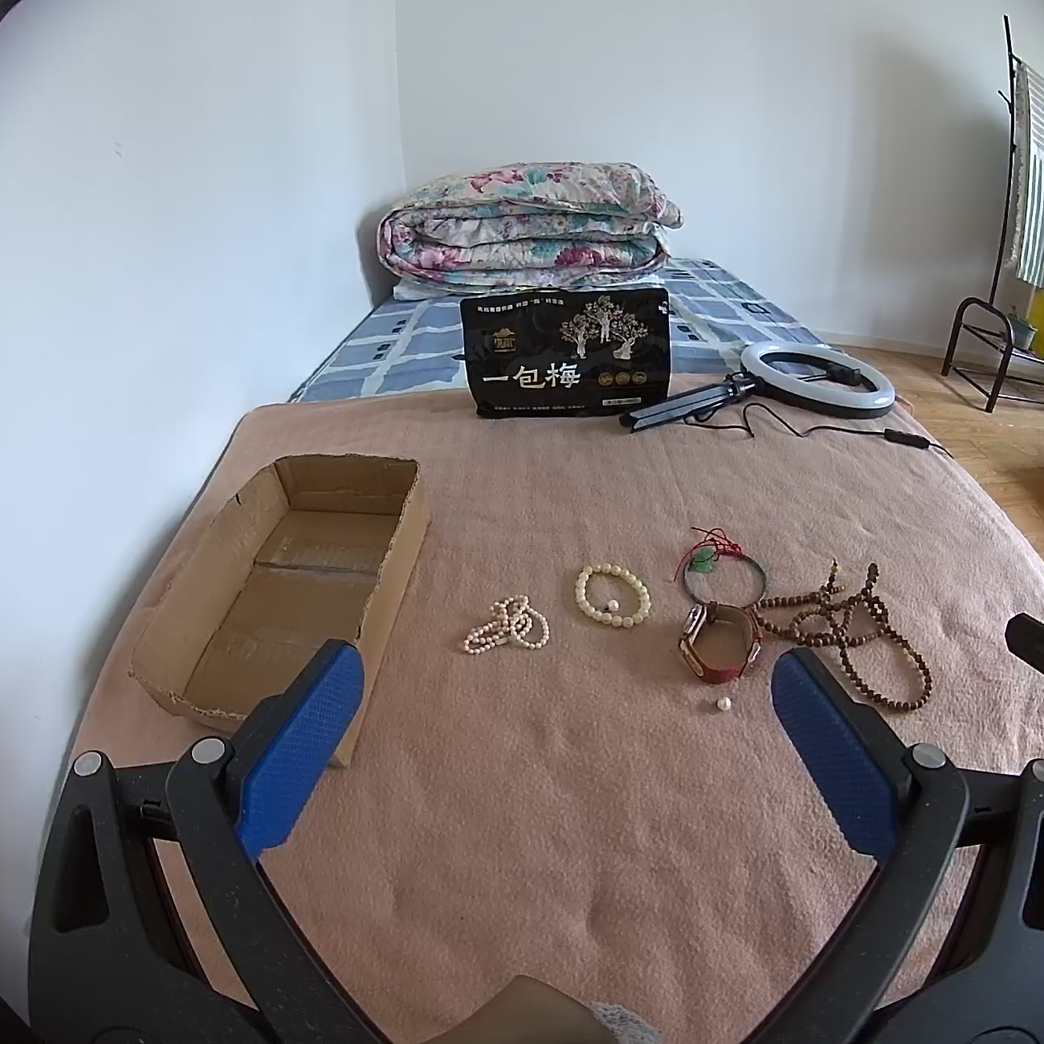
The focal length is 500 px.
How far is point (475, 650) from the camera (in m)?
0.333
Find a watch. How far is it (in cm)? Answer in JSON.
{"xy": [722, 649], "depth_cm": 32.7}
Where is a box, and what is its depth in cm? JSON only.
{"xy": [284, 591], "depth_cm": 36.8}
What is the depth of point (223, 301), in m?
0.531
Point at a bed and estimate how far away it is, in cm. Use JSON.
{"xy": [561, 804], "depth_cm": 24.8}
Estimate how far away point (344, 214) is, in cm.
90.7
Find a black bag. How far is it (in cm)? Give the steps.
Position in the image: (567, 354)
Endpoints: (463, 355), (671, 350)
Size in pixels = √((671 - 463)² + (355 - 350)²) = 208 px
Real size ≈ 24.0 cm
Distance = focal length × real size / size in pixels = 500 × 24.0 / 208 = 57.7 cm
